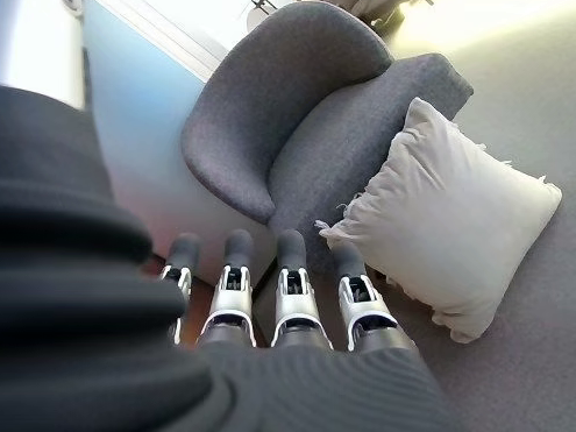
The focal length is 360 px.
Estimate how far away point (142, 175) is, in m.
1.39
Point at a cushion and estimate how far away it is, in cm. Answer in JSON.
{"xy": [447, 219], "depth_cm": 66.9}
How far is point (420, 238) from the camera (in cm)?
68.2
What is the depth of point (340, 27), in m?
0.96
